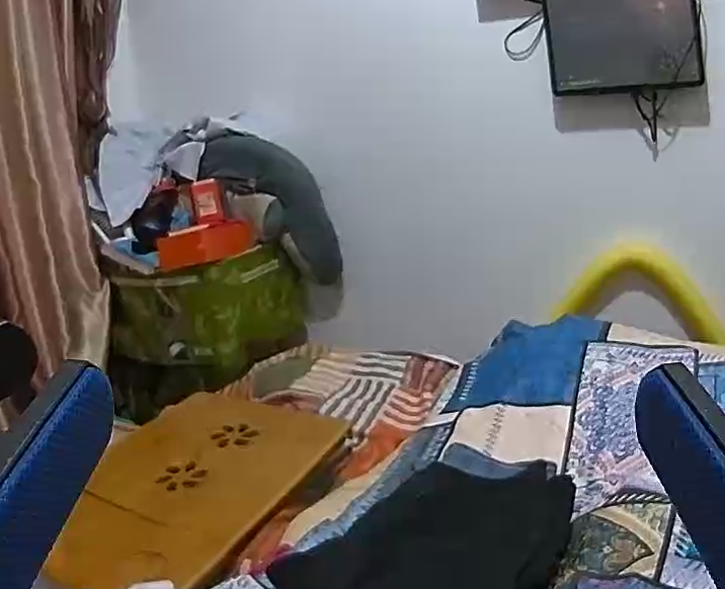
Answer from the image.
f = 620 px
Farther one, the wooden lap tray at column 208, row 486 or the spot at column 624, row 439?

It would be the wooden lap tray at column 208, row 486.

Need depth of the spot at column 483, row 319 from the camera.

1.82 meters or so.

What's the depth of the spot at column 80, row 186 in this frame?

Estimated at 1.81 meters.

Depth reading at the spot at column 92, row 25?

About 1.89 meters.

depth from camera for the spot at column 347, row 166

Approximately 1.87 meters.

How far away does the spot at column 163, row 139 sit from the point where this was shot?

The camera is 2.08 meters from the spot at column 163, row 139.

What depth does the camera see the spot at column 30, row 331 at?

The spot at column 30, row 331 sits about 1.61 meters away.

